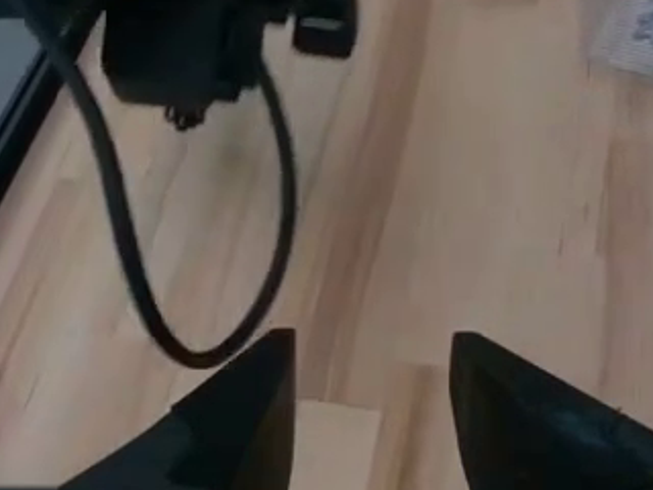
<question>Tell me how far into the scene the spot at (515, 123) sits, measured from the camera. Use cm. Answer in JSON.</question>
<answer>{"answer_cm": 37.6}</answer>
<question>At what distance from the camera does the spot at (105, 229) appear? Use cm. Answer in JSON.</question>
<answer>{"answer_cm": 41.6}</answer>
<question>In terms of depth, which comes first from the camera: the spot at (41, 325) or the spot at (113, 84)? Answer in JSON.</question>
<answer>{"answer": "spot at (113, 84)"}</answer>
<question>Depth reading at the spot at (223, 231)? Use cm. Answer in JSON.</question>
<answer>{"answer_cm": 39.1}</answer>
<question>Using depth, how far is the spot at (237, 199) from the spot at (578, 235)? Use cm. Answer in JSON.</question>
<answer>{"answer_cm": 19.4}</answer>
